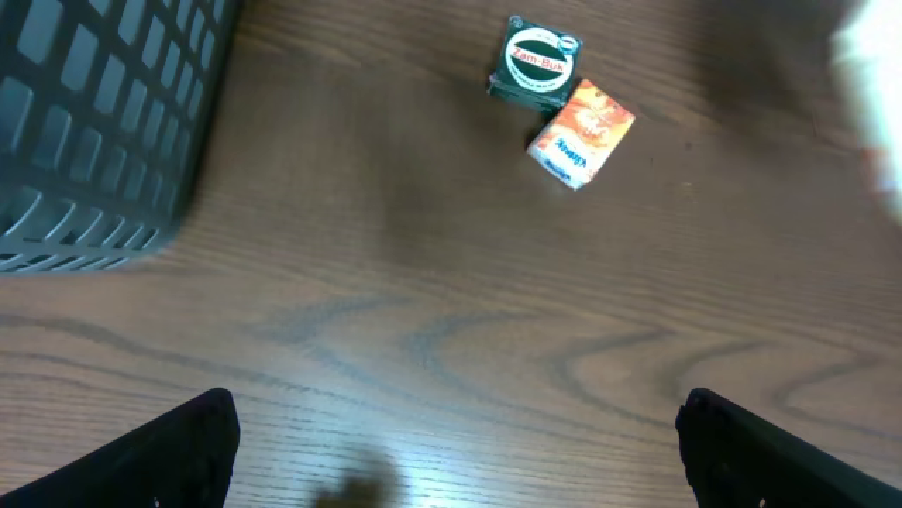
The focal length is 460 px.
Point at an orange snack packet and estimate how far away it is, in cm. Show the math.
Location: (571, 148)
Opposite edges: (553, 172), (611, 97)
Apparent size = √((611 - 553)² + (172 - 97)²) = 95 px
Physical size ≈ 7.6 cm
Depth = focal length × physical size / apparent size = 460 × 7.6 / 95 = 36.8 cm
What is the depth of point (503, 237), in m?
0.37
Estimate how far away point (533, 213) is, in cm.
37.5
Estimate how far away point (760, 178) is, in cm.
40.2
